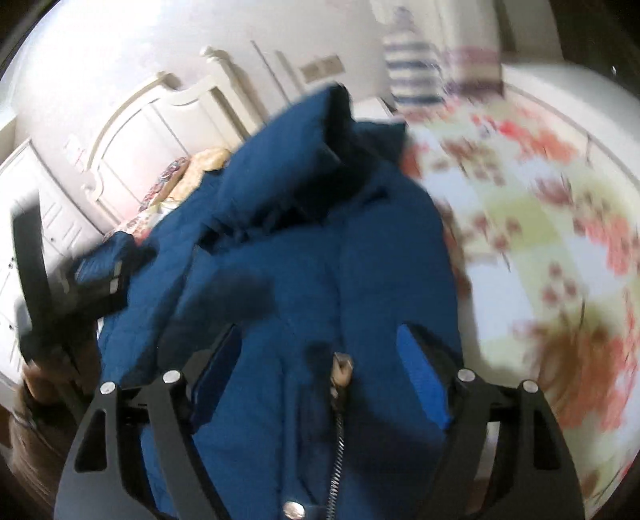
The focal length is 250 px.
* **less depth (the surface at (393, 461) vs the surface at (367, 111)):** The surface at (393, 461)
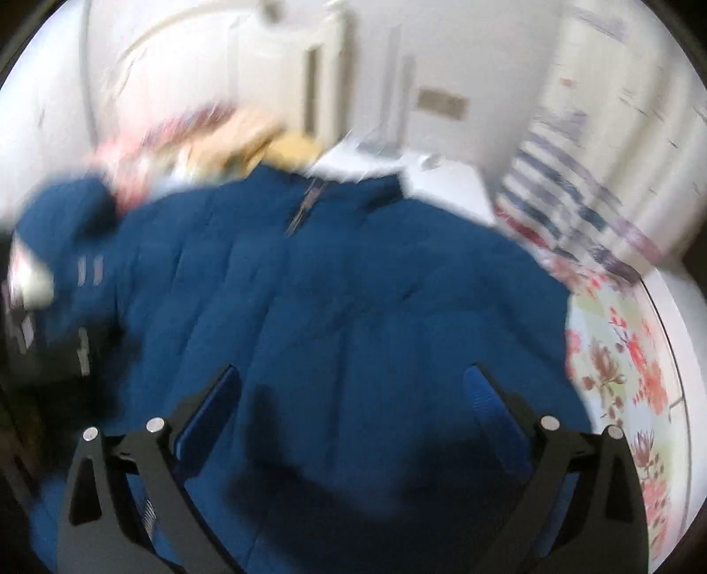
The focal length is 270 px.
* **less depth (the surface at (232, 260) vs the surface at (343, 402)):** The surface at (343, 402)
